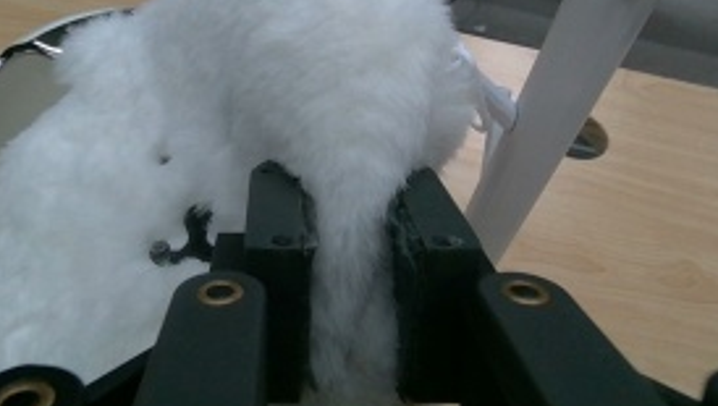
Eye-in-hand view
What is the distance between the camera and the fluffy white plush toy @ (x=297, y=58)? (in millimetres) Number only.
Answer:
96
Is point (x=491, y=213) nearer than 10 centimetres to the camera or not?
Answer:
No
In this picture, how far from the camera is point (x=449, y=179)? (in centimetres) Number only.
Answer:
35
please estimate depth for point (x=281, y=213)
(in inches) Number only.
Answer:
3
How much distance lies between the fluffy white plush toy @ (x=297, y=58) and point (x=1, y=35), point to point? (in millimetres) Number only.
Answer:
379
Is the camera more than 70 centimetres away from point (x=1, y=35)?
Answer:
No
